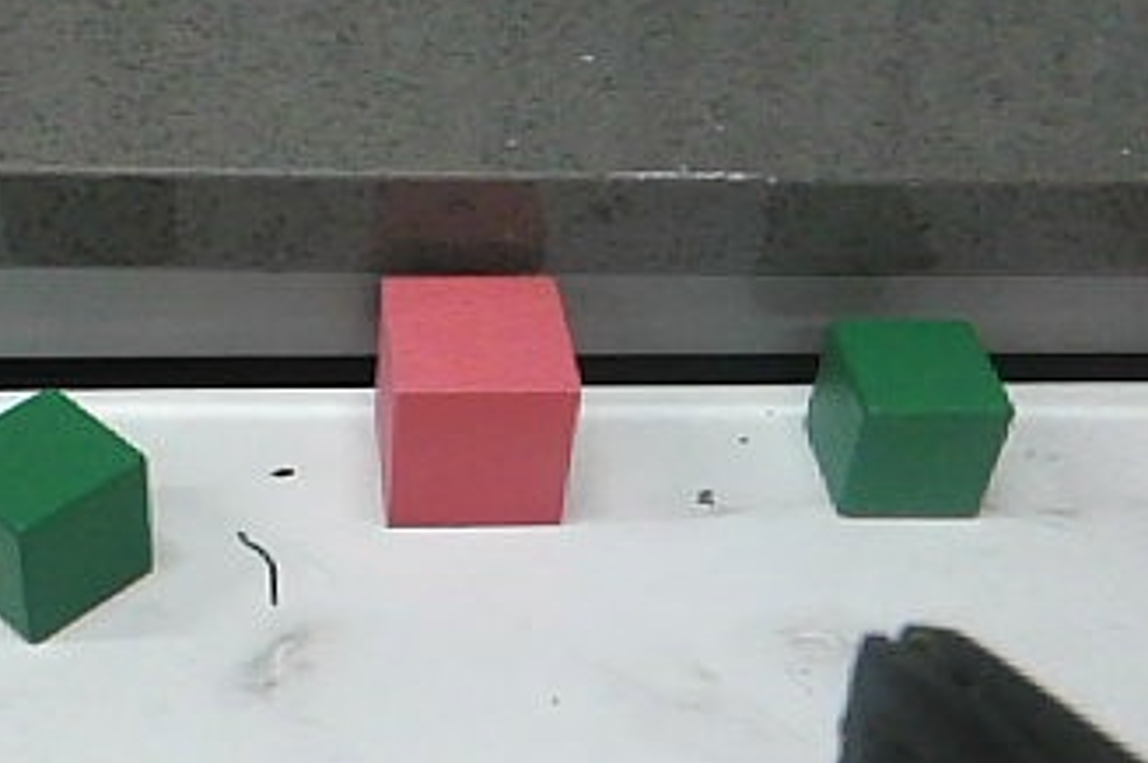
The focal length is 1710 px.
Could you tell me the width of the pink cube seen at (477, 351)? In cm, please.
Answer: 6.3 cm
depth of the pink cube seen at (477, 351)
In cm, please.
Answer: 55.2 cm
